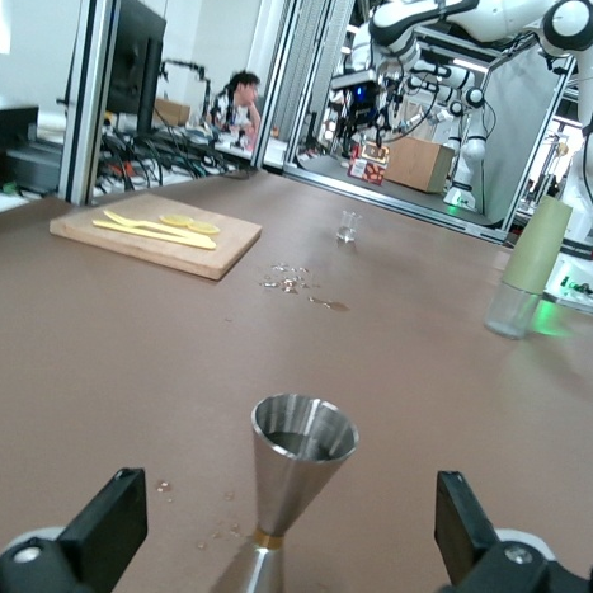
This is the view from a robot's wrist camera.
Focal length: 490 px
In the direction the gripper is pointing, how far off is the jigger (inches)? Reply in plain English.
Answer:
Looks like 2.6 inches.
